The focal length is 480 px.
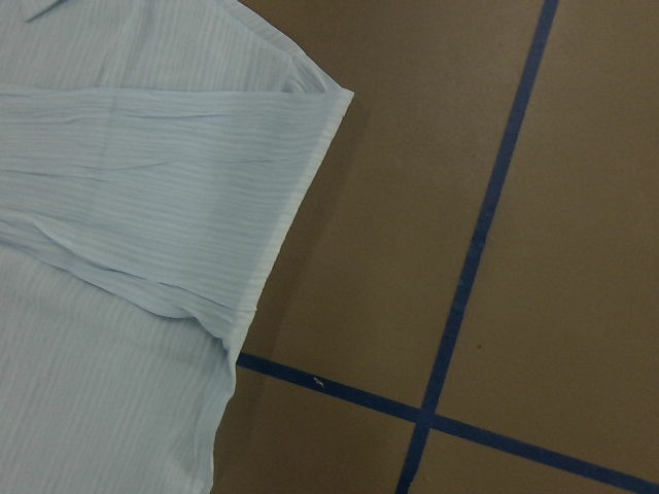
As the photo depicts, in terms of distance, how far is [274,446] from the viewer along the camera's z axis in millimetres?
321

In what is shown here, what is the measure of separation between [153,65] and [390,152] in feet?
0.61

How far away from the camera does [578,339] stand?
321 mm

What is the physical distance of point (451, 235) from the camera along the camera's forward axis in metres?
0.33

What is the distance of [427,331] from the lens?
32.5 centimetres

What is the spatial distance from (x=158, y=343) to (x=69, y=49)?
230 millimetres

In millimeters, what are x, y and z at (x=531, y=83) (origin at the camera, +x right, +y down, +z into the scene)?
(144, -116, 340)

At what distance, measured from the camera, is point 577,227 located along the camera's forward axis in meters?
0.33

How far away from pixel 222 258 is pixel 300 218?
61mm

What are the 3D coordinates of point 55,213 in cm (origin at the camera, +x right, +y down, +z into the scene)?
(-19.7, -2.3, 34.0)

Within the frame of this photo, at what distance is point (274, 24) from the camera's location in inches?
13.91

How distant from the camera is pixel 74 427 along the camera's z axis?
1.062 feet

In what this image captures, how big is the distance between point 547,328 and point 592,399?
0.06m

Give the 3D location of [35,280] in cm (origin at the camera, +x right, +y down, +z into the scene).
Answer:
(-20.8, 2.5, 33.4)

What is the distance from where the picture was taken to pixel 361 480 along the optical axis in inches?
12.48

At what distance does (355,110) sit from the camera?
344 mm

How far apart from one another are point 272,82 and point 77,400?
0.26 m

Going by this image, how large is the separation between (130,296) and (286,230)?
11.9 centimetres

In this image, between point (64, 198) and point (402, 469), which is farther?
point (64, 198)
